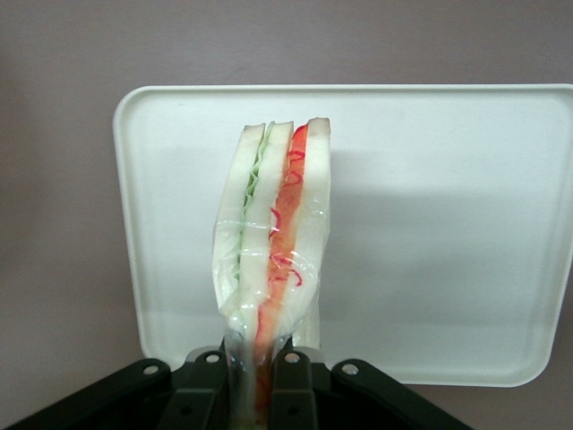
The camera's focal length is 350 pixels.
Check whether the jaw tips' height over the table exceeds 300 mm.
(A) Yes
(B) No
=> B
